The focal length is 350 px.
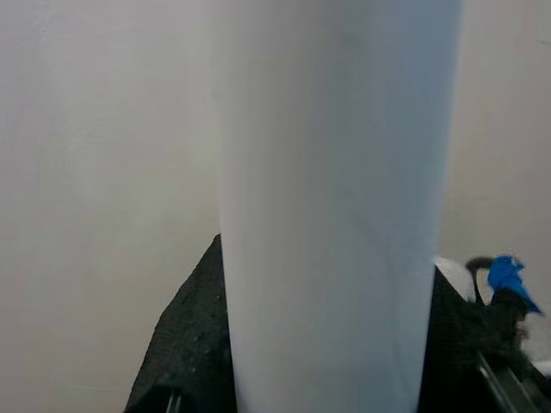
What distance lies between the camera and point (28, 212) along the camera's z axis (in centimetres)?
29.6

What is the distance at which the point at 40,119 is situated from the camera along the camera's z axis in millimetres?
275

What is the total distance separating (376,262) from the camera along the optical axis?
2.47 inches

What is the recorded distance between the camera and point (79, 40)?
26.3 cm

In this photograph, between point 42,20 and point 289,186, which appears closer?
point 289,186

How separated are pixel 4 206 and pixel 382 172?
337 mm

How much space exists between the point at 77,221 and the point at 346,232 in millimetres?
310

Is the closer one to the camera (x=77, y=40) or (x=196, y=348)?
(x=196, y=348)

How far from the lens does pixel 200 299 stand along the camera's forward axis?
0.217 feet

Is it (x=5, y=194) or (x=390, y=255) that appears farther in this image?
(x=5, y=194)

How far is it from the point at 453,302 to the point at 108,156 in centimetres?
29.3

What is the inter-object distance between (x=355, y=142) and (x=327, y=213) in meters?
0.013

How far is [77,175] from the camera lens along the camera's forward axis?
0.294 meters

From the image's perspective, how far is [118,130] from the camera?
29.0cm

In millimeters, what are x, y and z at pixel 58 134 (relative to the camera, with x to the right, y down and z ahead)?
(-178, -59, 281)

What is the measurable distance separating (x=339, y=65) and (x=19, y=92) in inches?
12.02

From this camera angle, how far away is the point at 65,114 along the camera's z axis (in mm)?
278

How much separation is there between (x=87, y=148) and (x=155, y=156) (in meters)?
0.054

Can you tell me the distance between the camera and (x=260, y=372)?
6.1 centimetres

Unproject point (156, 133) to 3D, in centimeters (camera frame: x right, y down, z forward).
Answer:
(-10.3, -6.3, 29.6)

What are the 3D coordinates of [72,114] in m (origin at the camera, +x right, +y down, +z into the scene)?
(-0.165, -0.075, 0.279)
